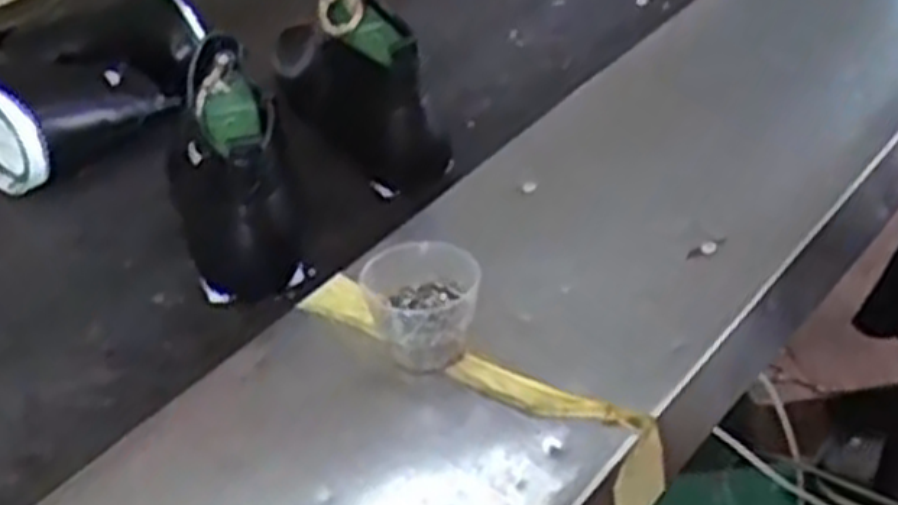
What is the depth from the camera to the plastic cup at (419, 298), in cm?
62.4
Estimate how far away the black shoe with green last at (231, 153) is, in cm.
79.1
